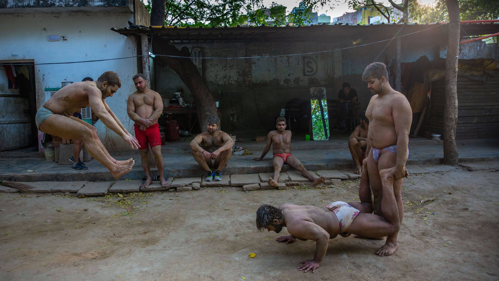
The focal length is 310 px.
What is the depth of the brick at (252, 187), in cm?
569.9
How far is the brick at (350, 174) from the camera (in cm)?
614.5
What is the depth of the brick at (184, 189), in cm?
573.8
